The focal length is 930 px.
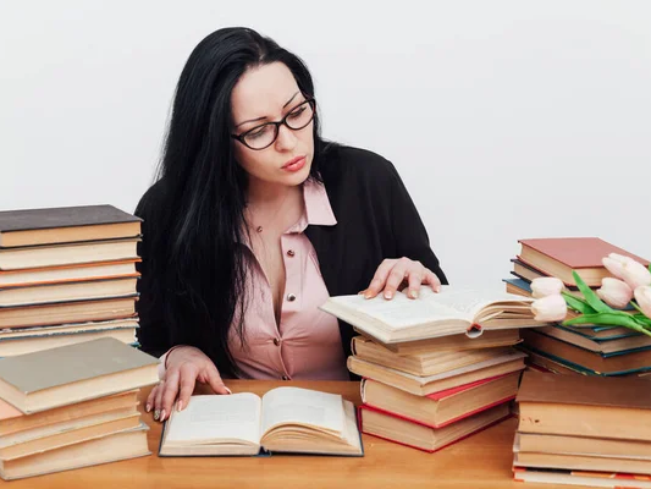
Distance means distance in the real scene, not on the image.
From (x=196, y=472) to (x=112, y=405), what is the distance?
0.17m

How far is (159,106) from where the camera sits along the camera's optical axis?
3440 millimetres

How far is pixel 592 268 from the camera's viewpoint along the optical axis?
1.58 meters

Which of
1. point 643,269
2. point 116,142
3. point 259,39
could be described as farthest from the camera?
point 116,142

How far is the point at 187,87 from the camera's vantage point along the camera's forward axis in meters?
2.08

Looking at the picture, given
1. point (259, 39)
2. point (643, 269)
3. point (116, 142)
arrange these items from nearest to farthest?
1. point (643, 269)
2. point (259, 39)
3. point (116, 142)

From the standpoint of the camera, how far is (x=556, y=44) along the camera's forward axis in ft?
11.4

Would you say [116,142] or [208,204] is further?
[116,142]

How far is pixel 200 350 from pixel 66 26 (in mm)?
1709

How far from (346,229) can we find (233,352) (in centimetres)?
40

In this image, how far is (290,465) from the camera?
4.85 ft

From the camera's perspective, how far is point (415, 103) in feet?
11.5

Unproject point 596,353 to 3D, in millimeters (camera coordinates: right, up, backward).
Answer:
(461, -186, -1572)

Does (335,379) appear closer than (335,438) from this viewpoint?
No

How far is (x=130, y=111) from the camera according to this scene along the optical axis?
344 centimetres

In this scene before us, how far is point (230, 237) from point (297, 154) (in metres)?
0.28

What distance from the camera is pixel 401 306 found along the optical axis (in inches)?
63.6

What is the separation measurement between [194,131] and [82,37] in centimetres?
146

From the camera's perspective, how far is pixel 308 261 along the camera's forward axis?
2215 millimetres

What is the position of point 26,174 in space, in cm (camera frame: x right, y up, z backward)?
(-110, 26, -341)

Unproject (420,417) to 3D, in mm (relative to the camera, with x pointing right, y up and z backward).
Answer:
(157, -284, -1522)

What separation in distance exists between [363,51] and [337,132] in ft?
1.03

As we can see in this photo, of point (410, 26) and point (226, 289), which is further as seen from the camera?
point (410, 26)
